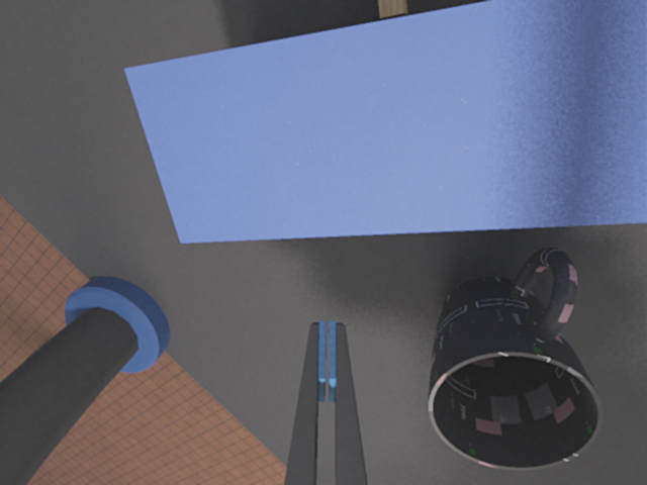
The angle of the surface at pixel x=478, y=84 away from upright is 90°.
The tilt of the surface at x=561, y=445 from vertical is 1°.
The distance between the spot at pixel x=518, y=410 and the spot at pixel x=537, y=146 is 19.3 centimetres.
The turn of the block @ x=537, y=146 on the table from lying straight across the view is 9°.
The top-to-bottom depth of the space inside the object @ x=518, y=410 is 7.8 centimetres.
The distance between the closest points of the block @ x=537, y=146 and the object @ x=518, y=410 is 4.6 centimetres.
